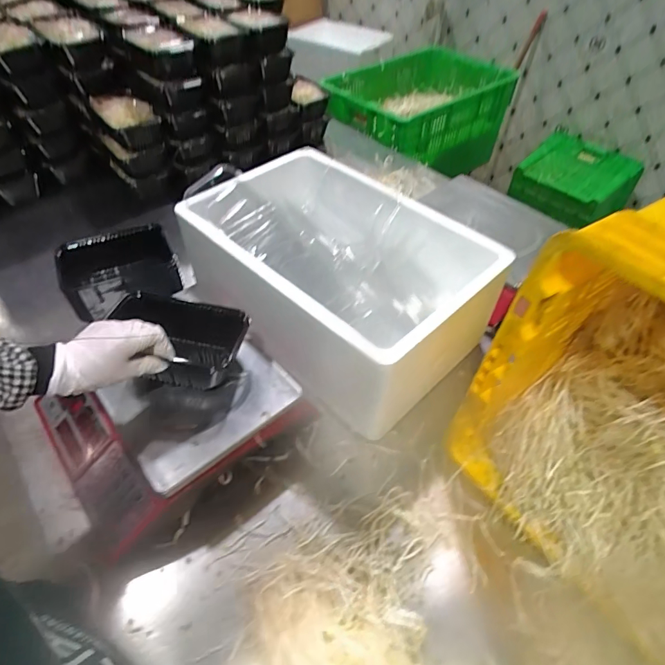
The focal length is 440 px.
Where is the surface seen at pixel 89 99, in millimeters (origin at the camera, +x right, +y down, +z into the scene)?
(-591, -568, 1082)

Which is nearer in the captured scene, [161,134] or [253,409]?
[253,409]

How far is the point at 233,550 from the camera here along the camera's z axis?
22.87 inches

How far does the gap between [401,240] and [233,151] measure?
0.61 metres

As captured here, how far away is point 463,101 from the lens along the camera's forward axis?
1.38 meters

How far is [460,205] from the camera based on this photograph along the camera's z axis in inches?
37.09

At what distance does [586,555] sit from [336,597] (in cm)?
31.3

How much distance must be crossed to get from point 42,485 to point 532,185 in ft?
6.56

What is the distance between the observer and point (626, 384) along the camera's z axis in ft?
1.71

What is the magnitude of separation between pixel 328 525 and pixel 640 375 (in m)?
0.43

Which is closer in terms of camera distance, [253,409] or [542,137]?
[253,409]

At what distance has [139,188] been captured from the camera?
113.4 centimetres

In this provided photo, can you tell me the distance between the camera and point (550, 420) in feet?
1.92

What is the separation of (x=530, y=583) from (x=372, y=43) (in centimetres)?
254.3

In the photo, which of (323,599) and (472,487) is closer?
(323,599)

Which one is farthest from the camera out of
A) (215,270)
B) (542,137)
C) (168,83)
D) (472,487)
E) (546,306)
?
(542,137)

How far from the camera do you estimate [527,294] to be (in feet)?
1.45

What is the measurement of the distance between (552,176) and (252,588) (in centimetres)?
192.1

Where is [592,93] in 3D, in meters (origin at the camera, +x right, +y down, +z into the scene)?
(1.086, -0.998, 1.855)

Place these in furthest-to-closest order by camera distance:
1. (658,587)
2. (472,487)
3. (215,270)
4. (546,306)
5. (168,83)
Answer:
(168,83) > (215,270) > (472,487) > (658,587) > (546,306)

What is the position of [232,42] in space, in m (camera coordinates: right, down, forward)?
(-0.209, -0.608, 0.930)

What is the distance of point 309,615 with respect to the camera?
517mm

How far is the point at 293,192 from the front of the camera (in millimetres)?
861
